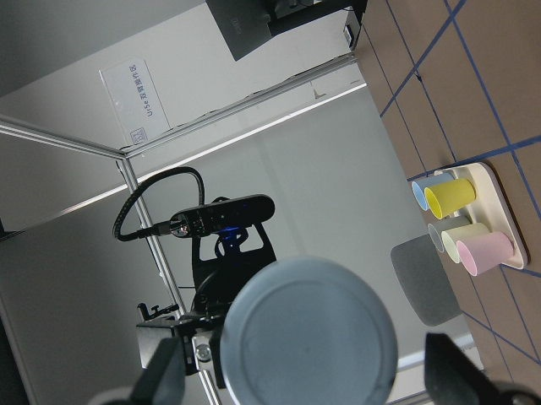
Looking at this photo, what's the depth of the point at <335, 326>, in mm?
179
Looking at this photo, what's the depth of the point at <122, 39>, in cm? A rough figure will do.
265
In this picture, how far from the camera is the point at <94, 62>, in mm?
2657
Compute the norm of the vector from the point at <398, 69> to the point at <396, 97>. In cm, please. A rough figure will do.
11
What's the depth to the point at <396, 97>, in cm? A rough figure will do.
110
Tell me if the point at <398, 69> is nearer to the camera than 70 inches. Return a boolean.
true
